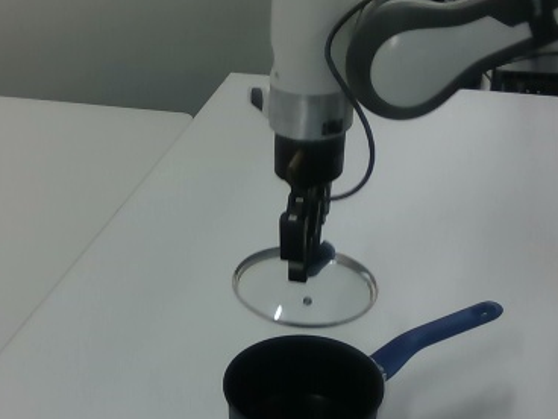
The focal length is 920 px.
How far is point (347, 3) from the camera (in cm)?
86.4
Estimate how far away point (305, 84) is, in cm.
90.1
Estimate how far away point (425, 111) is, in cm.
82.5
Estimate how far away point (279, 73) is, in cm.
91.5
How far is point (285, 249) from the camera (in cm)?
99.4
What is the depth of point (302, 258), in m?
0.99
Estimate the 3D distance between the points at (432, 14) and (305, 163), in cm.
21.6
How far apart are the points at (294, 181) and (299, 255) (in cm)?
8.0
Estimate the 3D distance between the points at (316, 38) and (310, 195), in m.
0.17
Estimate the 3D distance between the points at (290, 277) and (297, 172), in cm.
12.7
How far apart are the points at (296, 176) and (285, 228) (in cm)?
5.5
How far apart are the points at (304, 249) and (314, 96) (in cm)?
16.5
